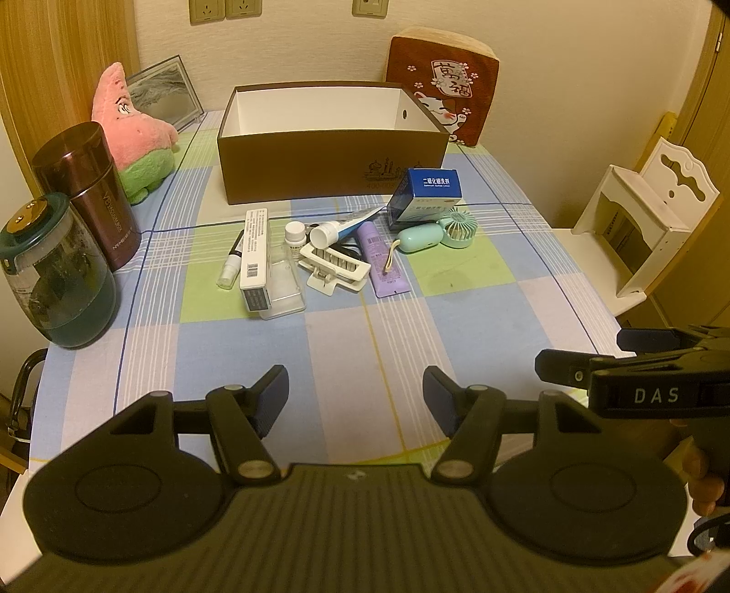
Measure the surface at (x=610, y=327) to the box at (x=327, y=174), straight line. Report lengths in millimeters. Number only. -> 486
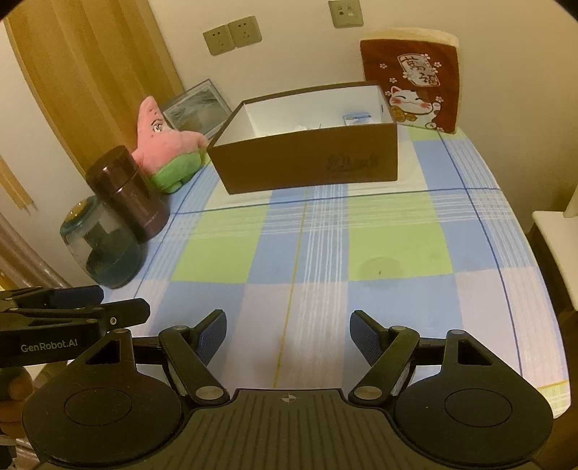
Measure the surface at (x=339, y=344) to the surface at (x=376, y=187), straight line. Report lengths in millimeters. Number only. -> 289
